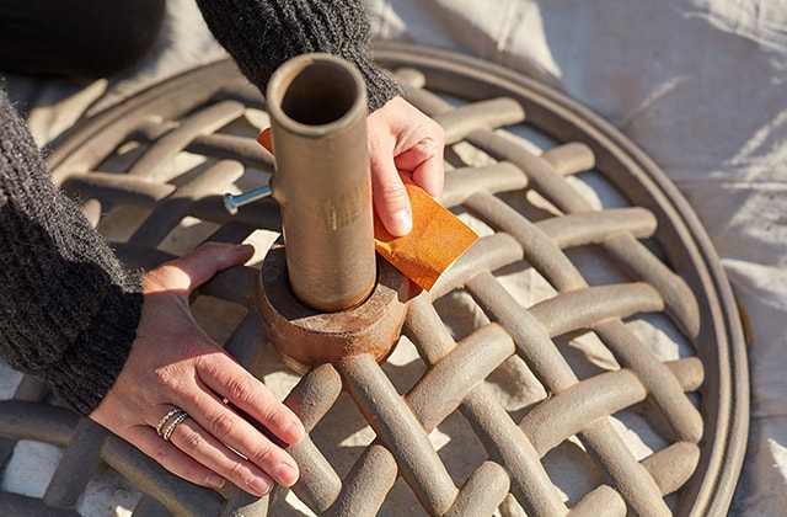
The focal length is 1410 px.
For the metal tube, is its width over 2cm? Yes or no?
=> Yes
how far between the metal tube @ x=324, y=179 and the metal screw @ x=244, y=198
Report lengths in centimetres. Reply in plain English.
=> About 13.4cm apart.
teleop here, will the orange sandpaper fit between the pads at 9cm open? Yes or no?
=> Yes
